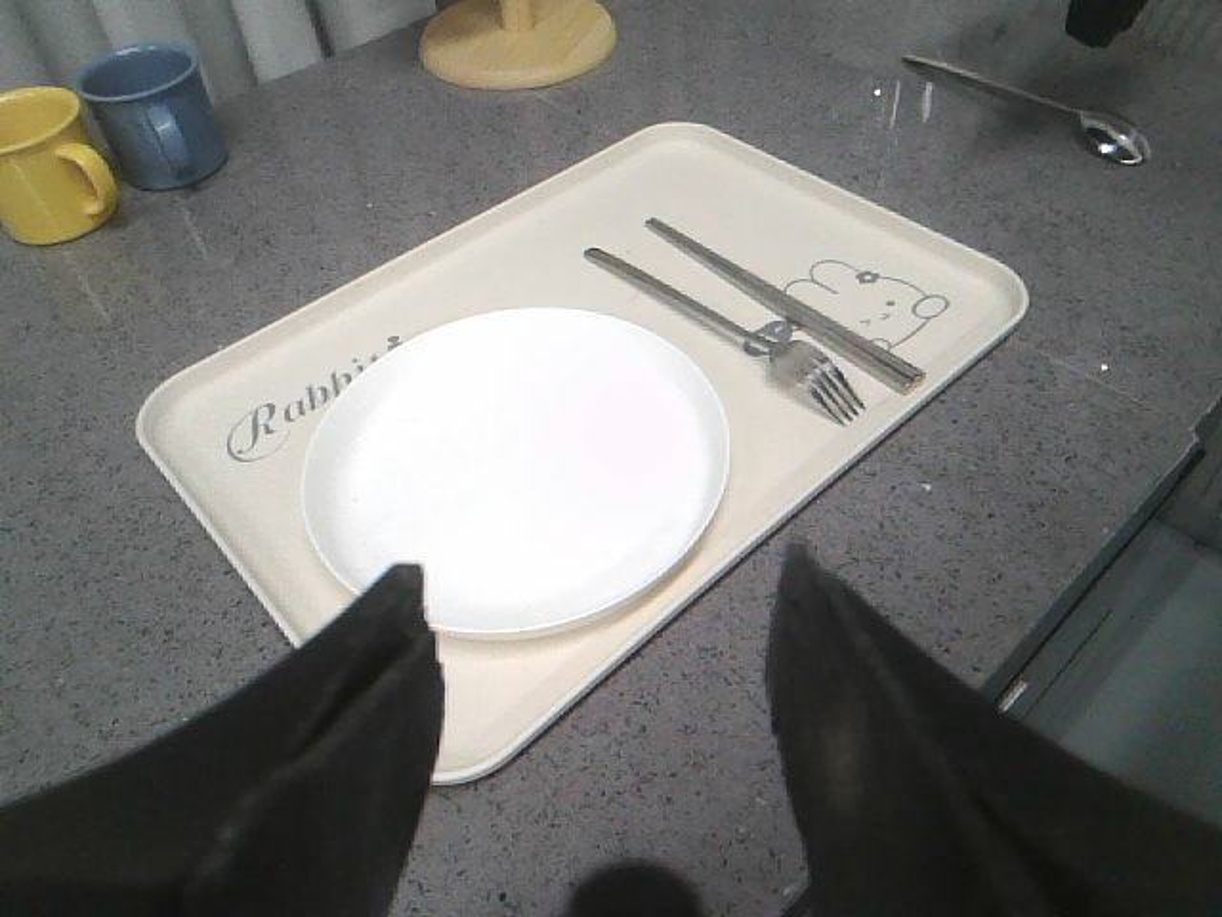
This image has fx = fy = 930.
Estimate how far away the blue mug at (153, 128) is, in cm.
59.1
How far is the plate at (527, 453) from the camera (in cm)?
39.5
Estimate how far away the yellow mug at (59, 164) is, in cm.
54.7
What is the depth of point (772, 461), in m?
0.411
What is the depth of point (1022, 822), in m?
0.067
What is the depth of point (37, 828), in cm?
6.3
